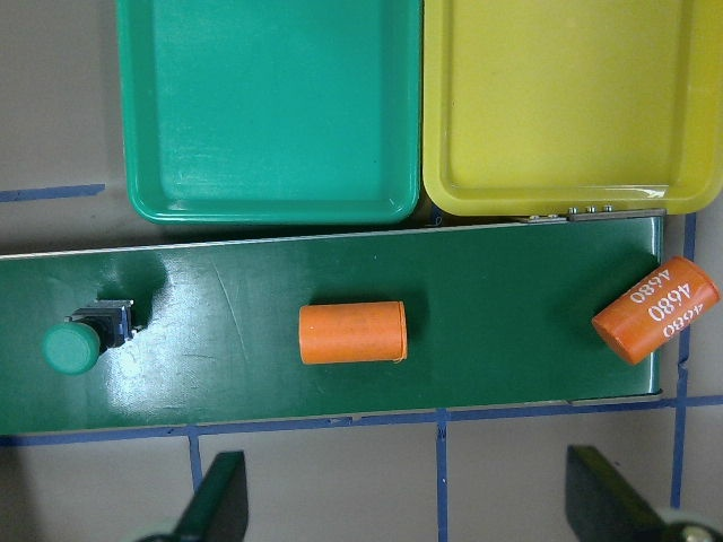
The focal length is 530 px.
[request] Is the orange cylinder seen at (661, 305) right of the gripper or left of it?
[reply] right
[request] The green button seen at (71, 343) — how far ahead of the fingertips along the approach axis? Round it.
[reply] 20 cm
[request] Which side of the fingers is the green button seen at (71, 343) on, and how far over? Round it.
[reply] left by 21 cm
[request] If the hand keeps moving straight where it points, how far until the fingertips are level with the orange cylinder seen at (661, 305)? Round it.
[reply] 24 cm
